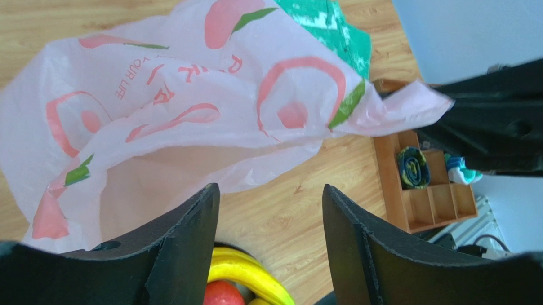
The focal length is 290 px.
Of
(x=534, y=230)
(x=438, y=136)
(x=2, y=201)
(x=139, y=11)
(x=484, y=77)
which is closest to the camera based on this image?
(x=484, y=77)

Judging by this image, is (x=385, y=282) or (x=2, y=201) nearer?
(x=385, y=282)

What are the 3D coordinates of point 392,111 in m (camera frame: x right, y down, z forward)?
(0.075, -0.026, 0.181)

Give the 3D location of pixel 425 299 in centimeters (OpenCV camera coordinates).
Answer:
(2.9, 2.7, 5.3)

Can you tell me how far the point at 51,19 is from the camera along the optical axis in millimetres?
436

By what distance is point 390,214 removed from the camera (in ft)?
2.10

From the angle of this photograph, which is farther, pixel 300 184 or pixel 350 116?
pixel 300 184

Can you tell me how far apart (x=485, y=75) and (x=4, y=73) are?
54.6 cm

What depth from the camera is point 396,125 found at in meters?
0.18

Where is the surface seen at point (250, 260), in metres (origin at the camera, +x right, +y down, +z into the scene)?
(-0.031, 0.157, 0.420)

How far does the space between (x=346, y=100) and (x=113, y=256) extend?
0.537ft

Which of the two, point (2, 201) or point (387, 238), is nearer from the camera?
point (387, 238)

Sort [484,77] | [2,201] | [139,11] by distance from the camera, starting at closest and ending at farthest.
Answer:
[484,77], [2,201], [139,11]

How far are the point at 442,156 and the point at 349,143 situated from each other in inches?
9.87

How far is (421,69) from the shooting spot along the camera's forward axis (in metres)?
0.88

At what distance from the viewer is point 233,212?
1.639 feet

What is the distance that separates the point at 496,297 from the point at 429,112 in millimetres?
159

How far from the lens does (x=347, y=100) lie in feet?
0.63

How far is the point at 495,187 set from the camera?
809 millimetres

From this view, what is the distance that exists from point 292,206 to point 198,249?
0.46 metres

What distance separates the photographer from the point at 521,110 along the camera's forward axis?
156 millimetres

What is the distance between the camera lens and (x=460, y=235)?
74.8cm

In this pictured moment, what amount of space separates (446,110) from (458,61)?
0.77 metres
